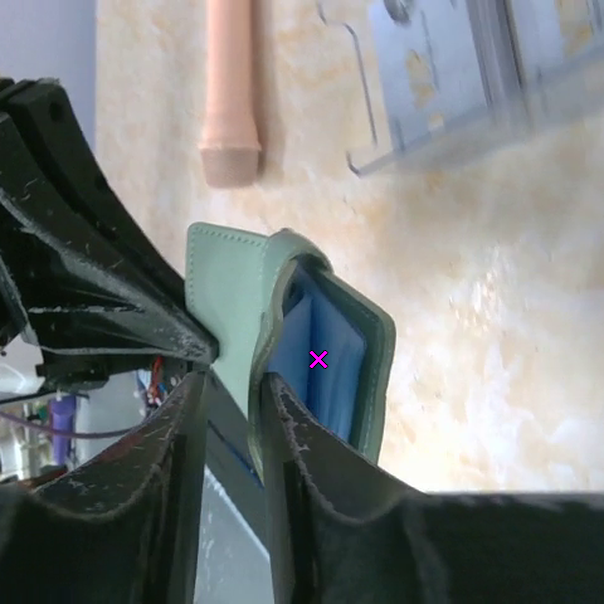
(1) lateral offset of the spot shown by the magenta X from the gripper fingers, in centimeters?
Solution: Right 2.4cm
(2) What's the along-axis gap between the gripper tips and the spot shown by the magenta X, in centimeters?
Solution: Around 1.0cm
